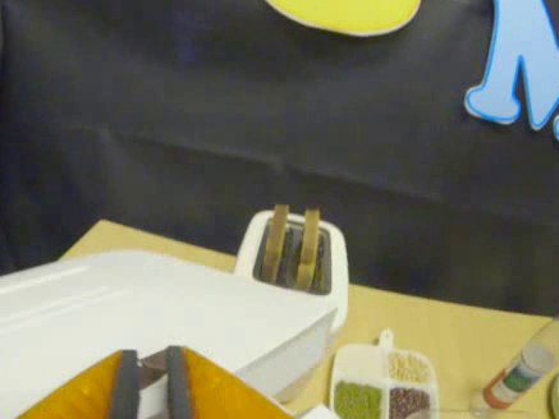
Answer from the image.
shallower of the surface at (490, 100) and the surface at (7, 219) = the surface at (490, 100)
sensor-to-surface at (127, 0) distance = 0.609 metres
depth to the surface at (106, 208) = 0.805 metres
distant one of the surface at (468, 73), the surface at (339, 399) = the surface at (468, 73)
